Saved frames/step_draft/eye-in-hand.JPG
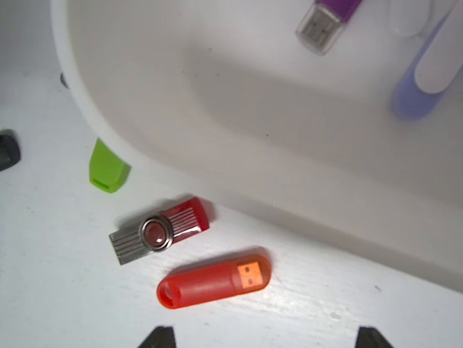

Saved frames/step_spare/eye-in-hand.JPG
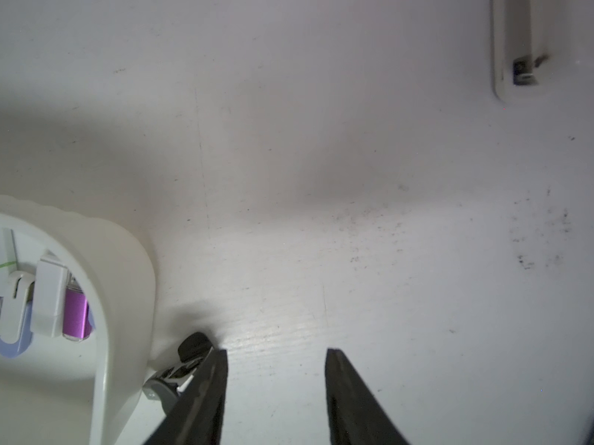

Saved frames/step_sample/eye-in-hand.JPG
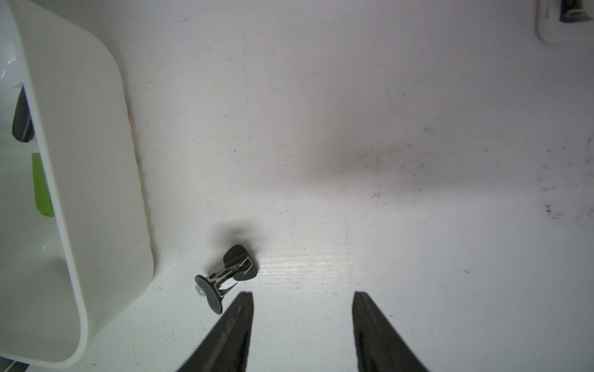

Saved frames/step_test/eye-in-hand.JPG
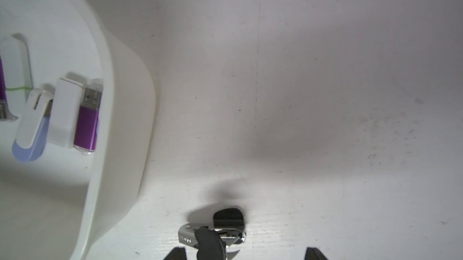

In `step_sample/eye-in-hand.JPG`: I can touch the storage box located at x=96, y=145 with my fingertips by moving 141 mm left, 46 mm up and 78 mm forward.
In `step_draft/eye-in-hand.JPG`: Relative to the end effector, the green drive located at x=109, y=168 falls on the left.
